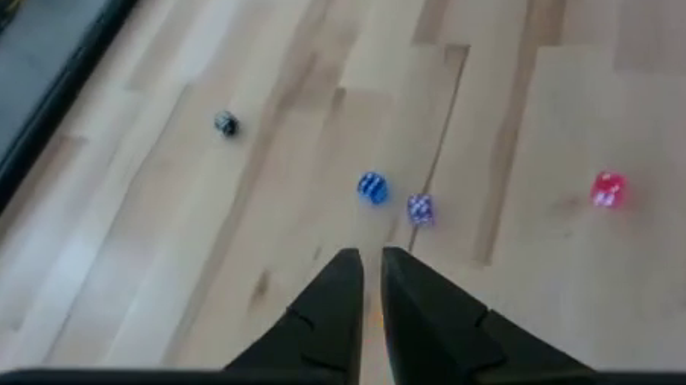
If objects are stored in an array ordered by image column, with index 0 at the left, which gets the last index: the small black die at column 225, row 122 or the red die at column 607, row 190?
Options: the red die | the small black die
the red die
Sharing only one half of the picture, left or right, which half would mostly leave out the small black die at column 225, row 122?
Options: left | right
right
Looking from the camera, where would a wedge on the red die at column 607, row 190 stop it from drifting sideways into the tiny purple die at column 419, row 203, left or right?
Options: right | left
left
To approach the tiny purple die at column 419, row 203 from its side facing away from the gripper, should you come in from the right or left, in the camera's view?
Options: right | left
right
